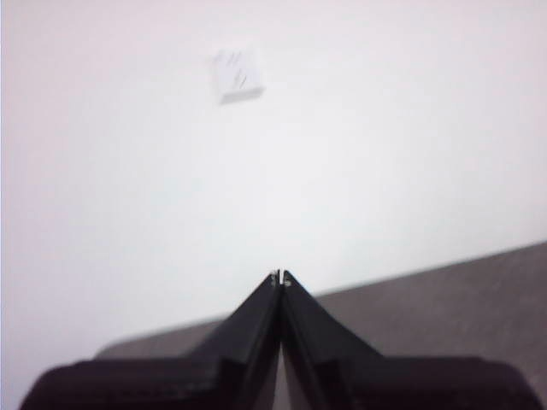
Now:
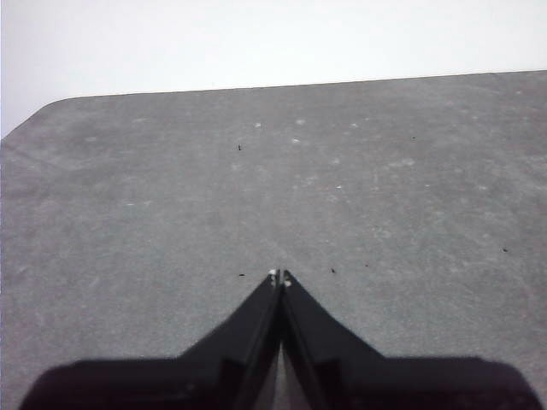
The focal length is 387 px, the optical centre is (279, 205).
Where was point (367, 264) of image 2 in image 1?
out of view
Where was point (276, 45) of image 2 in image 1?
hidden
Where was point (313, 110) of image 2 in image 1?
hidden
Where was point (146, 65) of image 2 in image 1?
[171, 311]
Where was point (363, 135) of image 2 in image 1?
hidden
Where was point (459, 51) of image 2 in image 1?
[427, 252]
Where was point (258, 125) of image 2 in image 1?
hidden
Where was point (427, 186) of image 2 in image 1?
out of view
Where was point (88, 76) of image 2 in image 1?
[122, 329]
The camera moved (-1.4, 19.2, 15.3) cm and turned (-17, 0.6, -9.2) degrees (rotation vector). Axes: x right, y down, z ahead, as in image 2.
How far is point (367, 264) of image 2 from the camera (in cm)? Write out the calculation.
Match in image 1: out of view, so can't triangulate
Estimated depth: about 31.8 cm
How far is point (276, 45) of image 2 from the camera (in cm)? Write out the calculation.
Match in image 1: hidden, so can't triangulate
Estimated depth: about 72.0 cm
